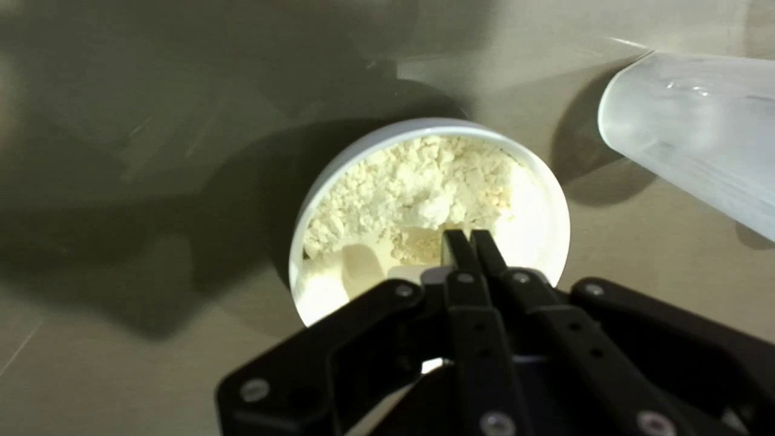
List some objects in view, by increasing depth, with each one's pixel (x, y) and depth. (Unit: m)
- clear plastic cup: [705, 125]; 0.222 m
- pale yellow powder: [405, 194]; 0.236 m
- white bowl: [311, 305]; 0.250 m

